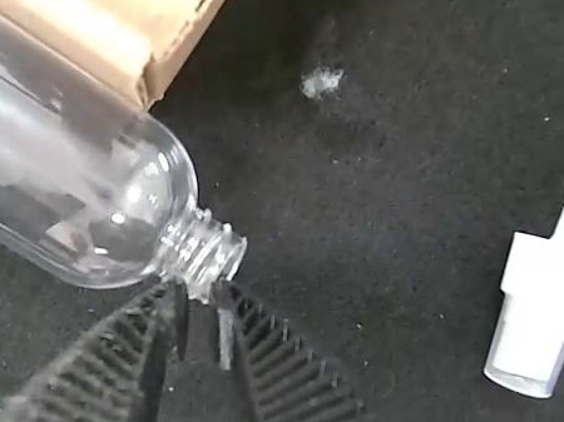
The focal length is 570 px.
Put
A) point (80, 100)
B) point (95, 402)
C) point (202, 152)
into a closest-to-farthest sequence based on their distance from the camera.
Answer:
point (95, 402) → point (80, 100) → point (202, 152)

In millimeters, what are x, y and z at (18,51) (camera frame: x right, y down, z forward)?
(-55, -33, 115)

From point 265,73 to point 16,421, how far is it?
0.356ft

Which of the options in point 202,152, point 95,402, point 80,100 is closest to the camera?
point 95,402

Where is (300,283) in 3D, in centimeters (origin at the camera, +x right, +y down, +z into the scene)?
(0.5, 2.1, 16.1)

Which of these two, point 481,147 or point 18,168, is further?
point 481,147

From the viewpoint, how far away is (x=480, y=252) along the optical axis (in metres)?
0.171

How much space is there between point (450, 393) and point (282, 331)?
0.267 feet

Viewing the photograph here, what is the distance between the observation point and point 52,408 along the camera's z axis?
3.41 inches

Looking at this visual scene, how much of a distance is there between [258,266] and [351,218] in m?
0.030

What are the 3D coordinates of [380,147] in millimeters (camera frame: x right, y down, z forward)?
(28, -18, 165)

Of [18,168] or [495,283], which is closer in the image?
[18,168]

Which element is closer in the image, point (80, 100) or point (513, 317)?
point (80, 100)

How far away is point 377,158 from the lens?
0.540ft

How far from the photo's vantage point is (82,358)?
9.8cm

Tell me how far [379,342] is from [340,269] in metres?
0.024

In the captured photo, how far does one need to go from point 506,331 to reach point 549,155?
0.172ft

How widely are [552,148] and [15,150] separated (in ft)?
0.480

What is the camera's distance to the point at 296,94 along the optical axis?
16.0 centimetres

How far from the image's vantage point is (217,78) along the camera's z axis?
0.511ft

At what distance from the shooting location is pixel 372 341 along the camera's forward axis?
0.165 metres

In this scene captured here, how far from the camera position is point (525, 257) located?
0.554ft

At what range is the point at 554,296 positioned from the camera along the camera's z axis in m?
0.166
